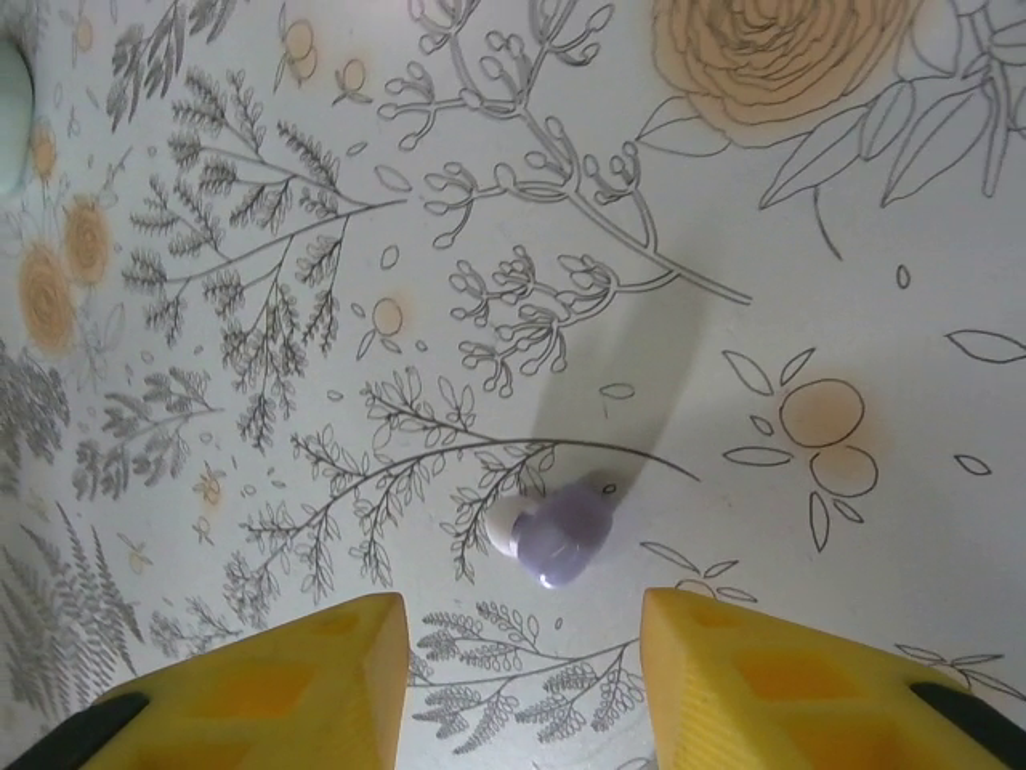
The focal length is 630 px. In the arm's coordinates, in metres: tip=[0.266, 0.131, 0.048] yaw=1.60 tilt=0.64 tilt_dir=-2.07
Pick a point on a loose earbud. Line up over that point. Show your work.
Loose earbud: pixel (558, 534)
Where the gripper would land: (607, 556)
Error right in the picture ~ -0.007 m
Error up in the picture ~ 0.005 m
Picture right, in the arm's axes = (cos(yaw), sin(yaw)) = (cos(1.60), sin(1.60)) = (-0.029, 1.000)
Picture up, in the arm's axes = (-sin(yaw), cos(yaw)) = (-1.000, -0.029)
Move = error right * picture right + error up * picture up = -0.007 * (-0.029, 1.000) + 0.005 * (-1.000, -0.029) = (-0.005, -0.007) m
New position = tip + move = (0.266, 0.131) + (-0.005, -0.007) = (0.261, 0.124) m
Distance to move = sqrt((-0.005)**2 + (-0.007)**2) = 0.009 m
Lined up to begin with (within 0.02 m)? 0.009 < 0.02, so yes
